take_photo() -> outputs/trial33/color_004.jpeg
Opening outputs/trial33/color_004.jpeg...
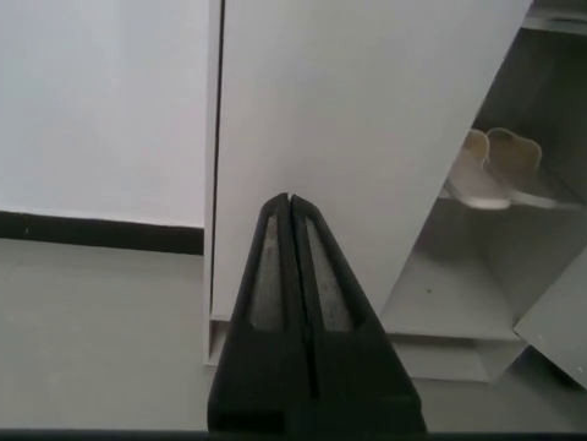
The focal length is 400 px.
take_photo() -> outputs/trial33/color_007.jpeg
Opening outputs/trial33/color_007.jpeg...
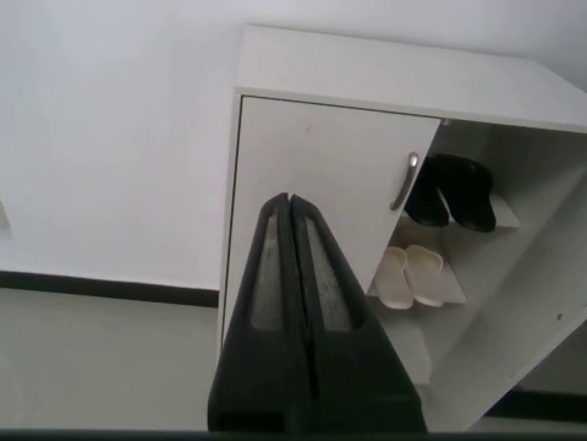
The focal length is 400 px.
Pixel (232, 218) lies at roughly 54.0 cm from the camera.
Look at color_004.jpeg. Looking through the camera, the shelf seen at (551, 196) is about 51.7 cm away.
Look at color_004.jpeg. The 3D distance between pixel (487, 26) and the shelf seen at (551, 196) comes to 27.8 cm.
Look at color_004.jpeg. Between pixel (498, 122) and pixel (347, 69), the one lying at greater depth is pixel (498, 122).
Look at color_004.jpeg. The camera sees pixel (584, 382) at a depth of 57.9 cm.
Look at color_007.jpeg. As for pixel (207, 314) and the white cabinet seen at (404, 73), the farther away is pixel (207, 314).
